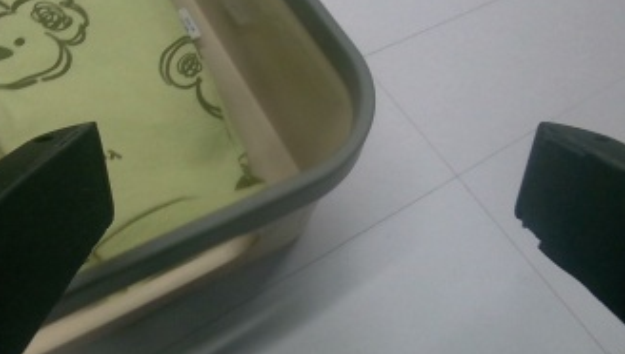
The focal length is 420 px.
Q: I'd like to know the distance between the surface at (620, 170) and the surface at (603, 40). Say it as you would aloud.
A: Twenty-eight centimetres.
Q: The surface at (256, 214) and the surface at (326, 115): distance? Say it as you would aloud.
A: Six centimetres.
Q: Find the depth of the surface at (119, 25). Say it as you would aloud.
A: Twenty centimetres.
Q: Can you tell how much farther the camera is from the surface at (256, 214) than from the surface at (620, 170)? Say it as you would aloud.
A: Four centimetres.
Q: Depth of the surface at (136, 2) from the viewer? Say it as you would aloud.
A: Twenty-one centimetres.
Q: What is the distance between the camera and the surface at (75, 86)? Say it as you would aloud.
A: Eighteen centimetres.
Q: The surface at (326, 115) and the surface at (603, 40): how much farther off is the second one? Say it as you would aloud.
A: Thirteen centimetres.
